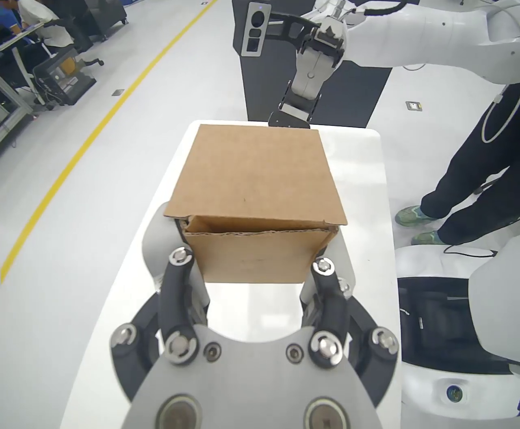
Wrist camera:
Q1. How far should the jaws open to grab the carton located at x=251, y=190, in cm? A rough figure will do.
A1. 8 centimeters

